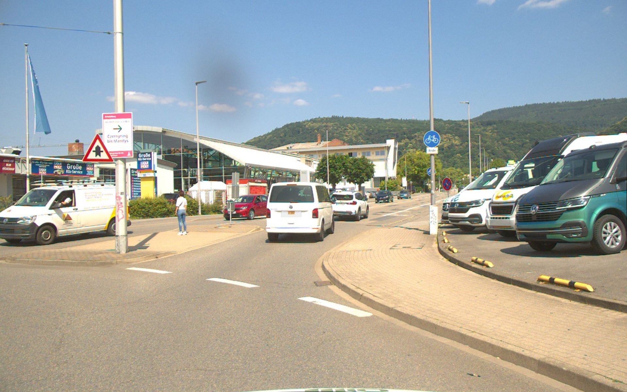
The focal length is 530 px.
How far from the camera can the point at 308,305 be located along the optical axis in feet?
25.2

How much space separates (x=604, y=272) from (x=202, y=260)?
954cm

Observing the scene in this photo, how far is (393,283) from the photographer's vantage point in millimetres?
8827

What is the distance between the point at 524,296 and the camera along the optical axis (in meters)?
7.21

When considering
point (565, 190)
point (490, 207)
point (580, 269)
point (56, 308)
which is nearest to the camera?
point (56, 308)

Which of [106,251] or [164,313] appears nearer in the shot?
[164,313]

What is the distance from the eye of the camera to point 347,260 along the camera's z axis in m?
12.1

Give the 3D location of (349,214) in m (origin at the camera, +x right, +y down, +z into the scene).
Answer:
(1.72, 1.12, 28.90)

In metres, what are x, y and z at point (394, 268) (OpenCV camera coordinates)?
(1.51, 1.44, 10.48)

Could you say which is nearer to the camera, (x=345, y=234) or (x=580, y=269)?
(x=580, y=269)

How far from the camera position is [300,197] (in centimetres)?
1731

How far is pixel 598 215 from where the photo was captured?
9210 mm

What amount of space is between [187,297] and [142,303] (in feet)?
2.47

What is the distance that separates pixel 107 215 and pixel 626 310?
18335 millimetres

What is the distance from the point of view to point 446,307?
6.83m

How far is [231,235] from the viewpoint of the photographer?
2043 centimetres

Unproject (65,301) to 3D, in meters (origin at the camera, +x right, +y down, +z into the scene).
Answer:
(-3.93, 1.61, 8.17)

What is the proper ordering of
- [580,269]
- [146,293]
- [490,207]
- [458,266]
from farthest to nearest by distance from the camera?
[490,207], [458,266], [146,293], [580,269]

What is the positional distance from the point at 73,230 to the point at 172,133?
50.2m

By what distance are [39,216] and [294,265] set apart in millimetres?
10353

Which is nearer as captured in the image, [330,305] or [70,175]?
[330,305]

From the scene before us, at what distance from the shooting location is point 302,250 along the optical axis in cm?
1564

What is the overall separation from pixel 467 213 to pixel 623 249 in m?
6.87
